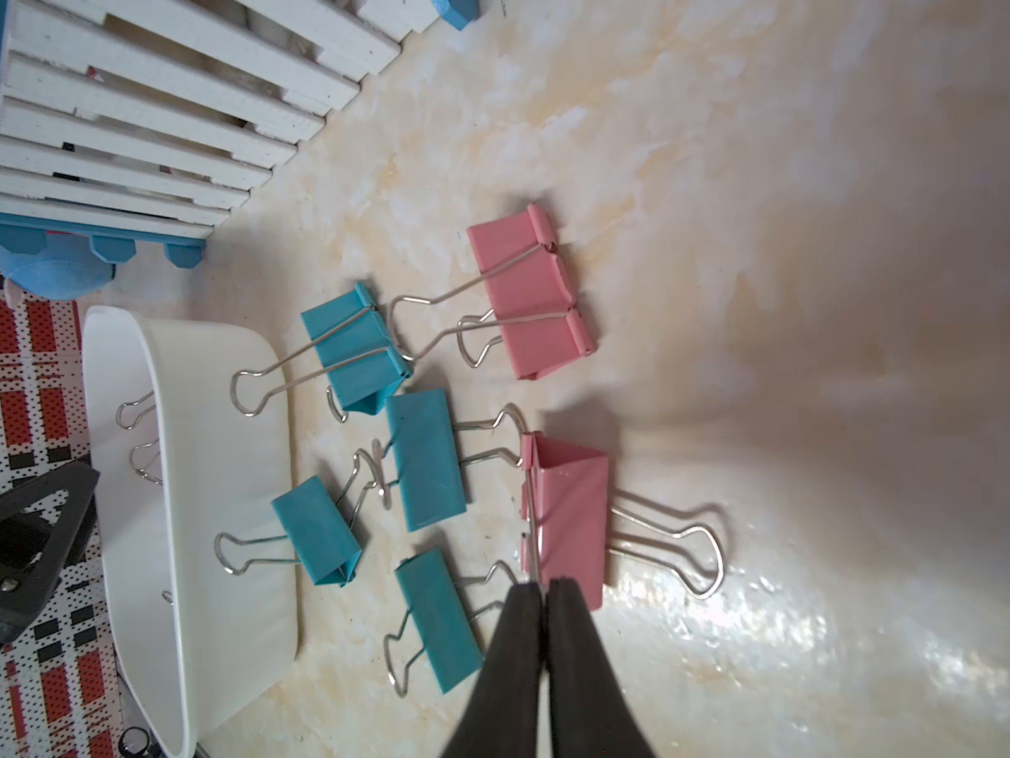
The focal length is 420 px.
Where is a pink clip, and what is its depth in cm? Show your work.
Location: (572, 519)
Endpoints: (525, 520), (607, 521)
Size in the image = sqrt((607 - 525)^2 + (521 - 520)^2) = 82 px
Real size: about 2.7 cm
Depth = focal length * real size / size in the image = 420 * 2.7 / 82 = 13.8 cm
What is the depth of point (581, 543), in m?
0.137
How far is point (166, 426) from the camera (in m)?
0.202
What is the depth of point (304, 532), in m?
0.222
